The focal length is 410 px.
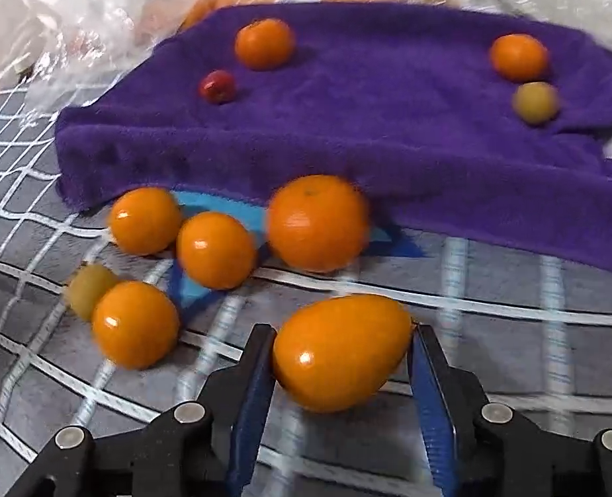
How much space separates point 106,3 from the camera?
0.354 m

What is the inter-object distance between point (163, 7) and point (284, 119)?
0.253 m

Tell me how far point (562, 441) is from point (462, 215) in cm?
11.1

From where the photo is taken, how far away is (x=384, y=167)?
15.9 cm

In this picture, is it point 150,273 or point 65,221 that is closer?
point 150,273

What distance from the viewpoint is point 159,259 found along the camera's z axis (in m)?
0.184

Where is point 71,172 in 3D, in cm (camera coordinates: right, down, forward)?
(-13.7, -4.2, 20.5)

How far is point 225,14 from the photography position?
31.8 centimetres

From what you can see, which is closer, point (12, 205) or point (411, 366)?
point (411, 366)

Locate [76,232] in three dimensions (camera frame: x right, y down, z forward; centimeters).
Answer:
(-13.0, -0.7, 20.5)

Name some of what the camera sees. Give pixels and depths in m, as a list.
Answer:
- oval orange fruit (341, 354): 0.102 m
- small yellowish fruit (89, 286): 0.157 m
- small red fruit (218, 86): 0.251 m
- purple towel (401, 126): 0.219 m
- grey checked bedspread (566, 377): 0.118 m

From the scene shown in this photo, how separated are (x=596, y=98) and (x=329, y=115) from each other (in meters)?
0.171

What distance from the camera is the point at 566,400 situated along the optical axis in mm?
112

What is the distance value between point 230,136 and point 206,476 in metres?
0.144

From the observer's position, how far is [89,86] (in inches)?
13.01

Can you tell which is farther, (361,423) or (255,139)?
(255,139)

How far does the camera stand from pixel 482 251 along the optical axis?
0.534 ft

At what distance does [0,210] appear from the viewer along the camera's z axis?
0.233 metres
